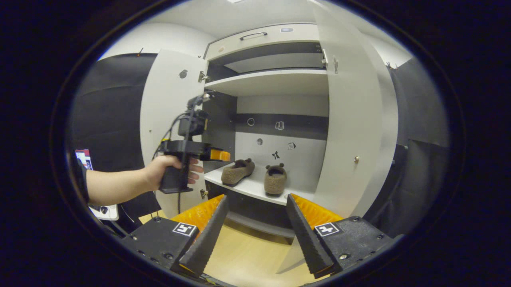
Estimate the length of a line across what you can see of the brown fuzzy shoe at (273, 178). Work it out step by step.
True size ≈ 7.3 cm
Edges: (264, 177), (286, 180)
Apparent size = √((286 − 264)² + (180 − 177)²) = 22 px
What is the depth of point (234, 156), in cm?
77.9
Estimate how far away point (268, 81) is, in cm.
39.6
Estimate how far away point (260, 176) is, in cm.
58.1
